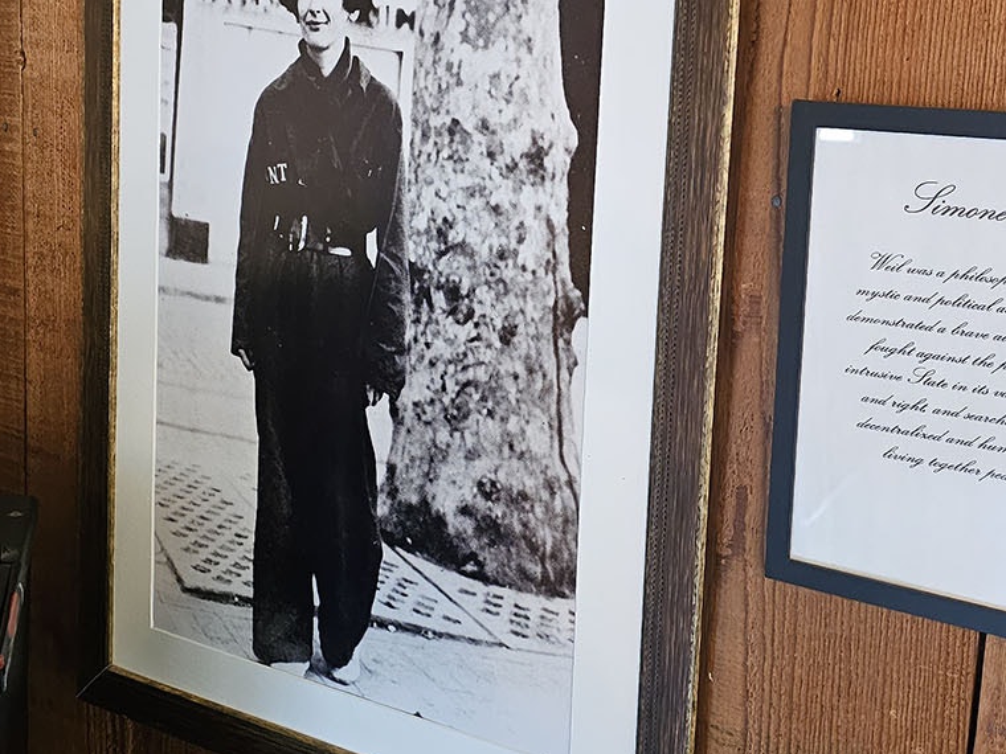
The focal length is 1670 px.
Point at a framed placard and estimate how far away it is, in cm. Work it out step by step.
Location: (1001, 369)
Opposite edges: (996, 115), (1005, 636)
Span in pixels = sqrt((1005 - 996)**2 + (636 - 115)**2) = 521 px
True span ~ 29.2 cm
Distance = focal length * true span / span in pixels = 1670 * 29.2 / 521 = 93.6 cm
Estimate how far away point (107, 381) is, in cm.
126.8
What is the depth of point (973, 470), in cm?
95.2
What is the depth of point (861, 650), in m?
1.01
